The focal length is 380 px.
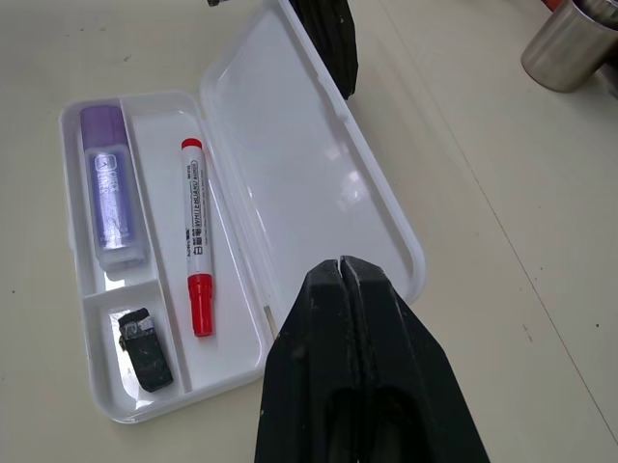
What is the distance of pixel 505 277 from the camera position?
0.28 m

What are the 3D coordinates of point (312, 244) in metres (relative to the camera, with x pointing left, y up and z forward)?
(-0.004, -0.007, 0.201)

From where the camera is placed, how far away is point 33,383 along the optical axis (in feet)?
0.59

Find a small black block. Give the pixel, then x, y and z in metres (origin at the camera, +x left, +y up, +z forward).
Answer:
(143,350), at (0.079, -0.059, 0.186)

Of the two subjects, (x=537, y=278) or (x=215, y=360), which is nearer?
(x=215, y=360)

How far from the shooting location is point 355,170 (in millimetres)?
180

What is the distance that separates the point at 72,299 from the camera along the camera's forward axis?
20.3 cm

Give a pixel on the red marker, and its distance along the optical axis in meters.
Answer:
(195, 251), 0.217 meters

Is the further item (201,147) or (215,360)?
(201,147)

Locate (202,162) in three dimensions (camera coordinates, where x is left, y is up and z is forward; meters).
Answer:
(0.067, 0.045, 0.250)

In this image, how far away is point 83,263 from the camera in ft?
0.69

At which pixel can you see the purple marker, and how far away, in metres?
[111,184], 0.224 metres

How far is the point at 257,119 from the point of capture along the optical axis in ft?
0.77

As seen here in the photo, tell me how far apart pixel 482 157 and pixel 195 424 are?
299 mm

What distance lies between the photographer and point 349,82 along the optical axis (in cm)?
24.3

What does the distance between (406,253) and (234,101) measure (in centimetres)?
16.1

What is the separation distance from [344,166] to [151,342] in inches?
5.09

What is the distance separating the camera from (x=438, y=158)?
317mm

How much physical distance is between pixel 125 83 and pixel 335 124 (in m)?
0.18

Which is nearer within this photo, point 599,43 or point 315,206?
point 315,206
